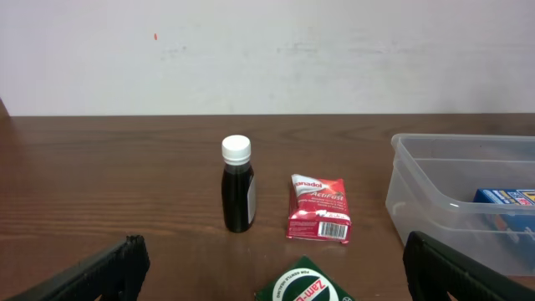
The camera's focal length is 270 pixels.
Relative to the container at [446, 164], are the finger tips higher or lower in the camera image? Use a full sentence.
The finger tips are lower in the camera image.
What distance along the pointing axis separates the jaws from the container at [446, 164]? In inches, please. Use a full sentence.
The forward distance from the fingertips along the tool axis to the container at [446, 164] is 7.9 inches.
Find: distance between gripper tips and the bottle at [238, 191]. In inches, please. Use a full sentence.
Measured at the fingertips, my distance to the bottle at [238, 191] is 7.8 inches.
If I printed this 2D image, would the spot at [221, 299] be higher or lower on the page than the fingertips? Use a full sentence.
The spot at [221, 299] is lower in the 2D image.
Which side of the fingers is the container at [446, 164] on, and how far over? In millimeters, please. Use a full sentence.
Lining my fingers up with the container at [446, 164] takes a sideways move of 203 millimeters right.
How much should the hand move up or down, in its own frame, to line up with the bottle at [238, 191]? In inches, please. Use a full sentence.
For the arm to point straight at the bottle at [238, 191], its up/down shift in gripper coordinates is 3.7 inches down.
